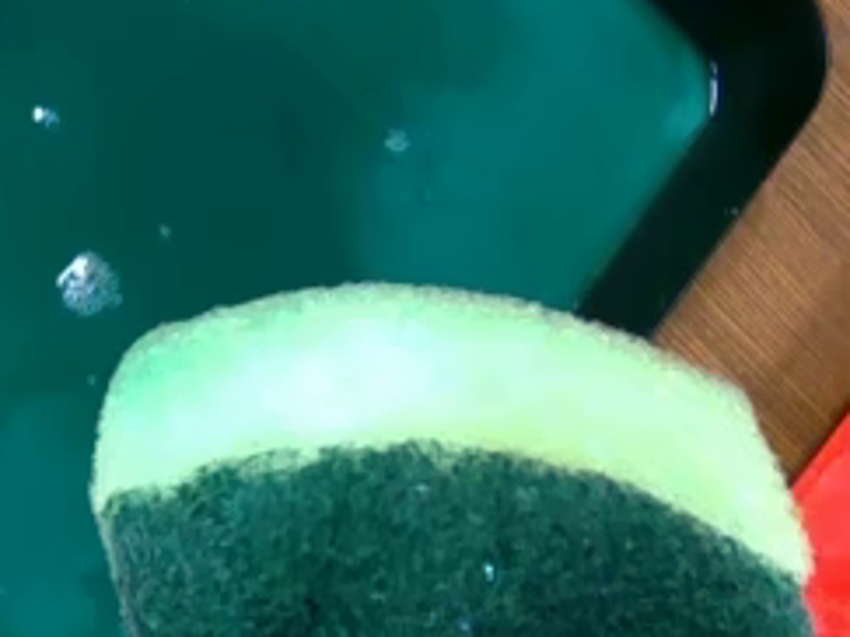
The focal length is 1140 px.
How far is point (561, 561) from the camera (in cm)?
7.4
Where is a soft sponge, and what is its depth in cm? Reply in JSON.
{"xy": [456, 544], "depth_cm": 7.3}
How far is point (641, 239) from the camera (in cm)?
30.4
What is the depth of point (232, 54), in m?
0.27
